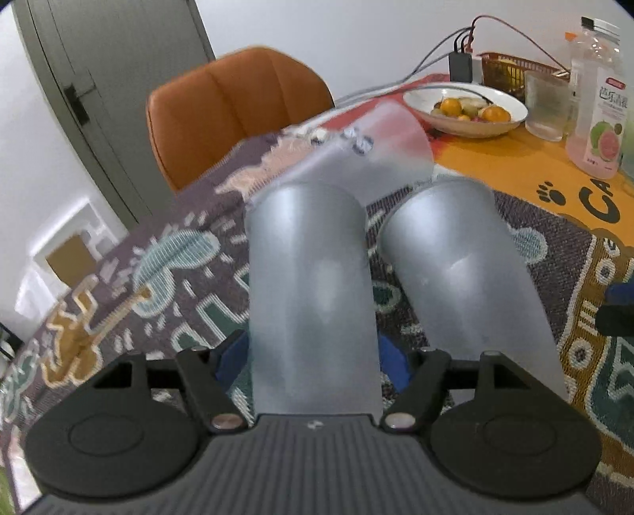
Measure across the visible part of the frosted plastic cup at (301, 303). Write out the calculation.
Real span ~ 6.0 cm
Edges: (249, 307), (372, 299)
Span in the image = sqrt((372 - 249)**2 + (307 - 299)**2) = 123 px
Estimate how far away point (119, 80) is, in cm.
96.2
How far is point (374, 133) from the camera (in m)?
0.22
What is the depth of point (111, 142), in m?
1.09
